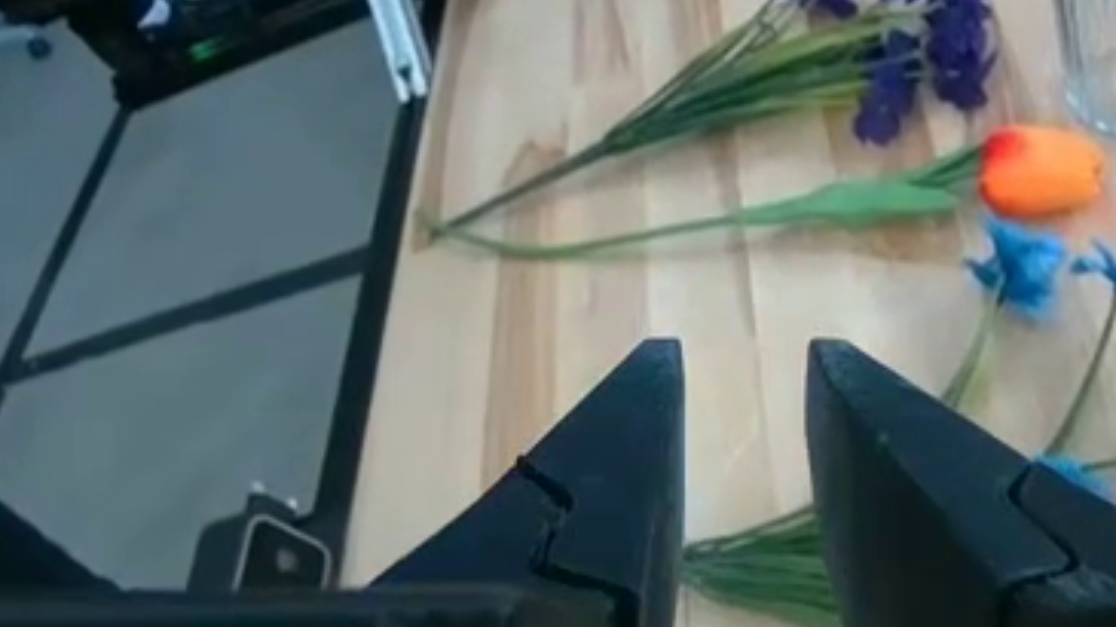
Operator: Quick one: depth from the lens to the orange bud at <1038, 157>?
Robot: Around 36.4 centimetres
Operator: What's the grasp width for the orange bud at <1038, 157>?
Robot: Around 4.1 centimetres
